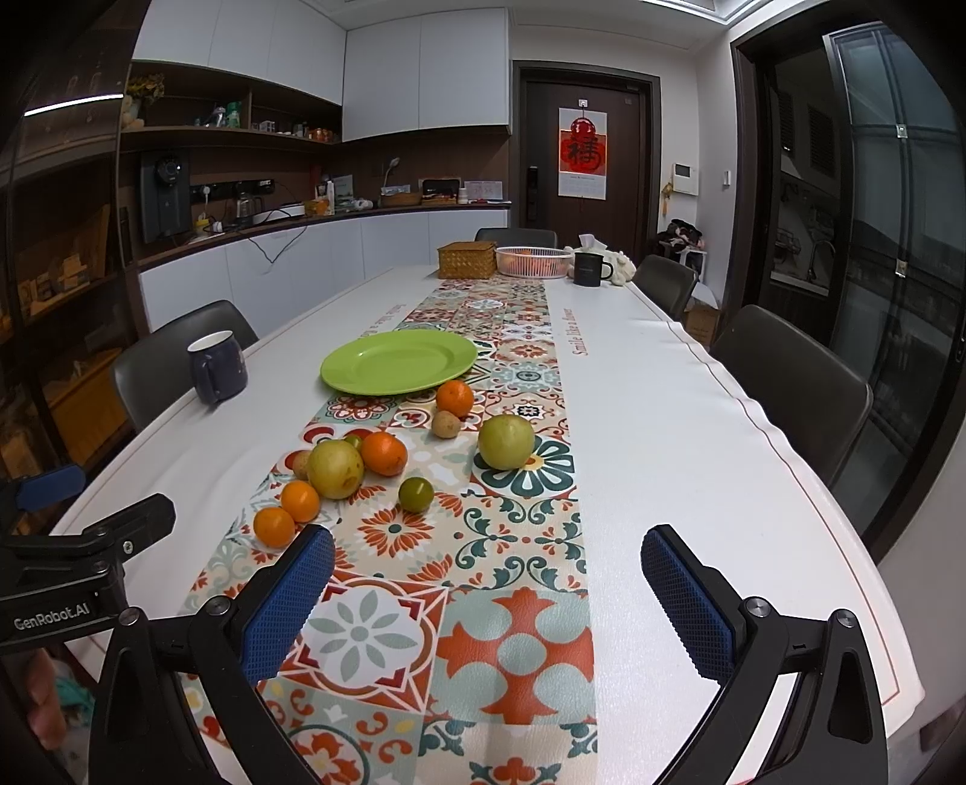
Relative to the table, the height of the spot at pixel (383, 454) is 3.1 cm.
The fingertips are 11.7 cm off the table.
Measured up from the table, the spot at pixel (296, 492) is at 2.7 cm.
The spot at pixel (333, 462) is 4.1 cm above the table.
